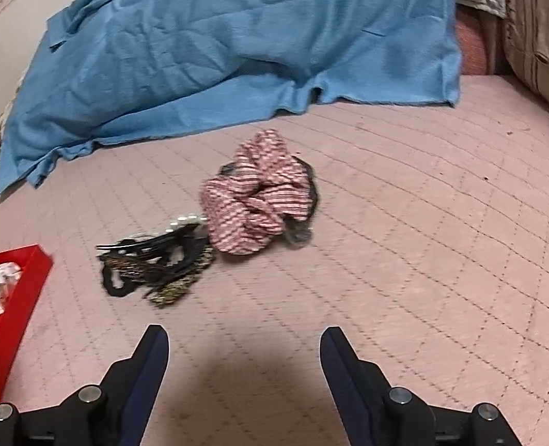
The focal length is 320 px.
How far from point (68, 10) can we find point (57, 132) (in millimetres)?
428

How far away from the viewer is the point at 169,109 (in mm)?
485

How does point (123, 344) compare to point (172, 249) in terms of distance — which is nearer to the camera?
point (123, 344)

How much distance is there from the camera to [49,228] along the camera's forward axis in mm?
376

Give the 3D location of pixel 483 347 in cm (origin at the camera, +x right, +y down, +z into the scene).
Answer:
(14.3, 7.8, 16.6)

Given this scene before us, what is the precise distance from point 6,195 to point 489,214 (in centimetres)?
83.5

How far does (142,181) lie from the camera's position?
1.291ft

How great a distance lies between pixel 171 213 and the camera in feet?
1.096

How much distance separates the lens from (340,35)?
427 mm

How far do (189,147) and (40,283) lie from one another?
0.270m

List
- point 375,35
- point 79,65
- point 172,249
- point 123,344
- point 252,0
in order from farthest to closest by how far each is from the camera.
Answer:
1. point 79,65
2. point 375,35
3. point 252,0
4. point 172,249
5. point 123,344

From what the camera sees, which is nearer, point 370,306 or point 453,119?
point 370,306

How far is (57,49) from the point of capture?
59.6 centimetres

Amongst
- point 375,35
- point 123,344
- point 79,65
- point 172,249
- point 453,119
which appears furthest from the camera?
point 79,65

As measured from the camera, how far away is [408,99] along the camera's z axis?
15.71 inches

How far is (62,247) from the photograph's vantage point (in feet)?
1.104

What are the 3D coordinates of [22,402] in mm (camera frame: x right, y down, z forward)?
(-231, 163, 187)

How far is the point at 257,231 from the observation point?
232mm

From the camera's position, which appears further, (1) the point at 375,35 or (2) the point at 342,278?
(1) the point at 375,35

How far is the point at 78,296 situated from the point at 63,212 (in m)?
0.193

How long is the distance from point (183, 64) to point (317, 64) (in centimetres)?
21.2

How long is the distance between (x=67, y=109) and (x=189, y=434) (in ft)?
1.933

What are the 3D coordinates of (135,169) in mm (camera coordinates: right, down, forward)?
(-199, -80, 422)
